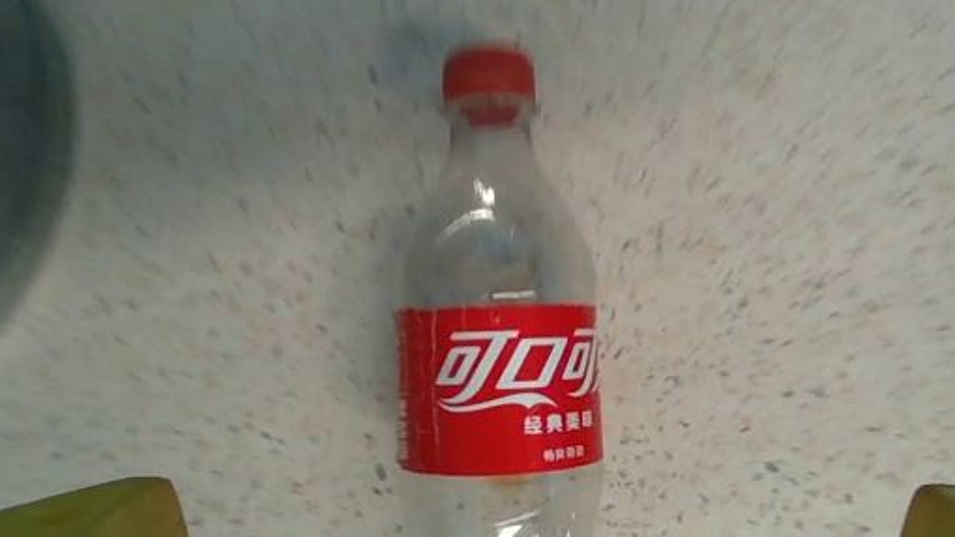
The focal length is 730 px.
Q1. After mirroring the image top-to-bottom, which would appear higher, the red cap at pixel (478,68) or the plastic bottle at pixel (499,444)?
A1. the plastic bottle

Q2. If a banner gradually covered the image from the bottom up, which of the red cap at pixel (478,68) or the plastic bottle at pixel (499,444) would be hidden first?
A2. the plastic bottle

